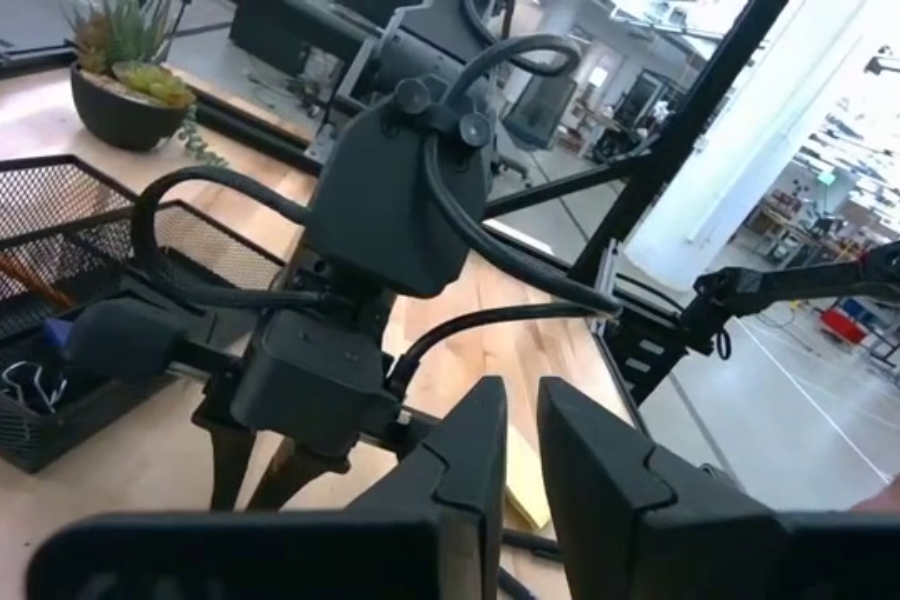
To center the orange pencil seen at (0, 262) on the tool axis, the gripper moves 11.0 in to the left and 1.0 in down.
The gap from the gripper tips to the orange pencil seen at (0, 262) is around 13.4 in.
